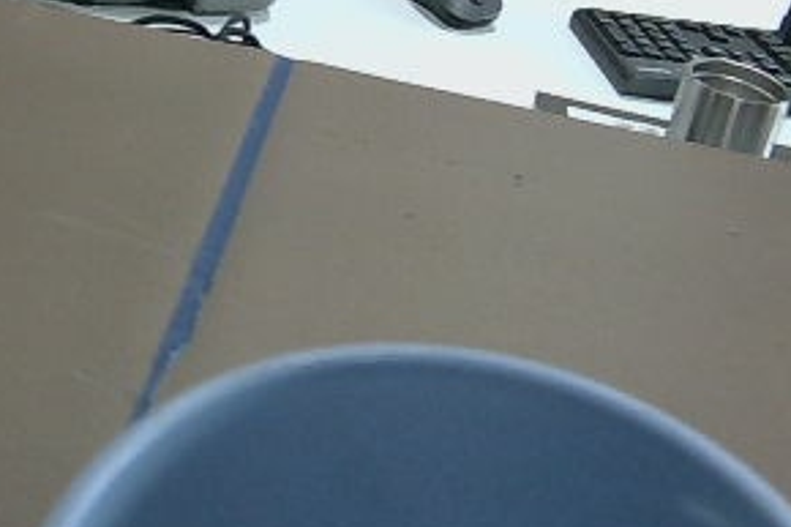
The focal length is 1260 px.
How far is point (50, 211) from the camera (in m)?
0.499
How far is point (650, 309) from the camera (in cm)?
50.8
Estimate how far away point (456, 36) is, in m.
1.013
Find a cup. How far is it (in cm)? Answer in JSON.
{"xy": [729, 105], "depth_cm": 68.6}
